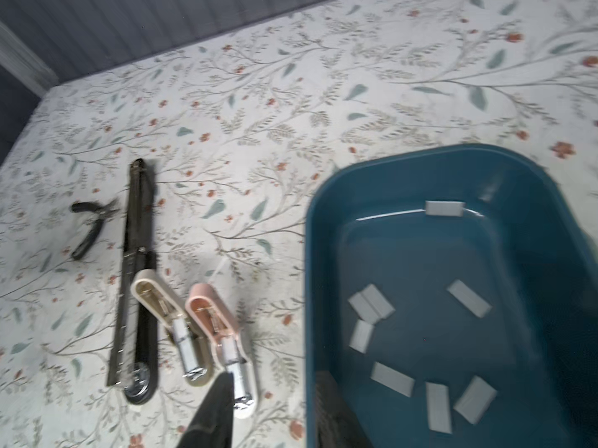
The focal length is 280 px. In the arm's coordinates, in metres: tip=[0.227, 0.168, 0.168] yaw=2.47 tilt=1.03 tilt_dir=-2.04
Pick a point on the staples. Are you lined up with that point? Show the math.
Staples: at (392, 379)
Going straight down, the gripper lands at: (336, 394)
Offset right in the picture ~ 0.044 m
Offset up in the picture ~ 0.008 m
Picture right, in the arm's axes = (cos(yaw), sin(yaw)) = (cos(2.47), sin(2.47)) = (-0.783, 0.622)
Picture up, in the arm's axes = (-sin(yaw), cos(yaw)) = (-0.622, -0.783)
Move = offset right * picture right + offset up * picture up = 0.044 * (-0.783, 0.622) + 0.008 * (-0.622, -0.783) = (-0.039, 0.021) m
Goal = tip + move = (0.227, 0.168) + (-0.039, 0.021) = (0.188, 0.189) m
Length of the move = sqrt((-0.039)**2 + 0.021**2) = 0.044 m
Lined up (within 0.02 m)? 0.044 >= 0.02, so no
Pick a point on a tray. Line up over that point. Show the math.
Tray: at (430, 251)
Going straight down, the gripper lands at: (336, 394)
Offset right in the picture ~ 0.093 m
Offset up in the picture ~ 0.098 m
Picture right, in the arm's axes = (cos(yaw), sin(yaw)) = (cos(2.47), sin(2.47)) = (-0.783, 0.622)
Picture up, in the arm's axes = (-sin(yaw), cos(yaw)) = (-0.622, -0.783)
Move = offset right * picture right + offset up * picture up = 0.093 * (-0.783, 0.622) + 0.098 * (-0.622, -0.783) = (-0.134, -0.019) m
Goal = tip + move = (0.227, 0.168) + (-0.134, -0.019) = (0.093, 0.149) m
Length of the move = sqrt((-0.134)**2 + (-0.019)**2) = 0.135 m
Lined up to begin with (within 0.02 m)? 0.135 >= 0.02, so no
